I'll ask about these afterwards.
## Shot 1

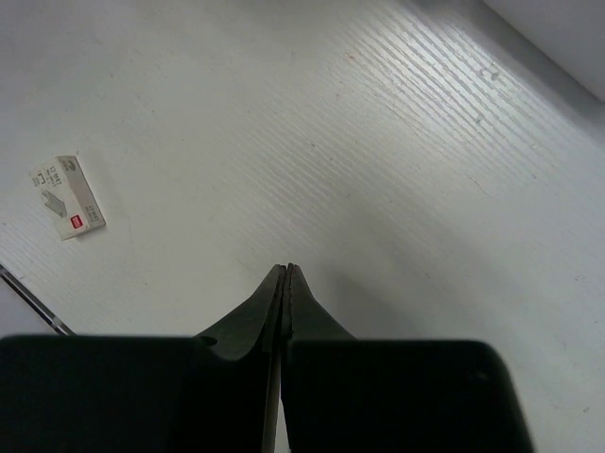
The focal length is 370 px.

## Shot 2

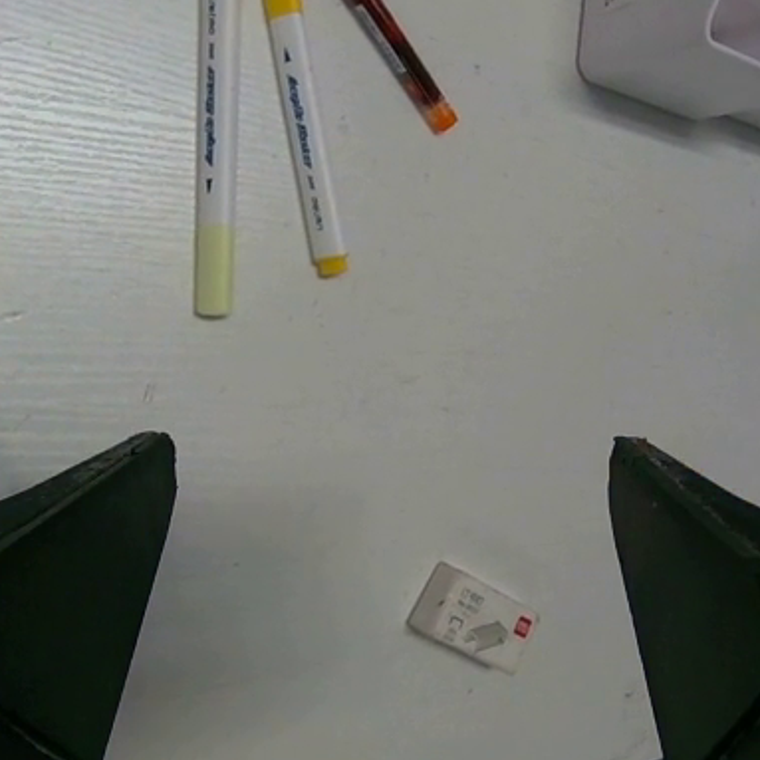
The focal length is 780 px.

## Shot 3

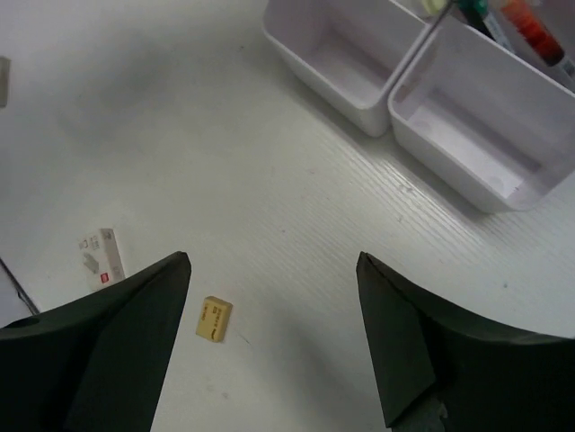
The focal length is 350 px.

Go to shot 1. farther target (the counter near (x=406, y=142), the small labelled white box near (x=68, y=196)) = the small labelled white box
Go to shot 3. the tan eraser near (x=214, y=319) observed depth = 29 cm
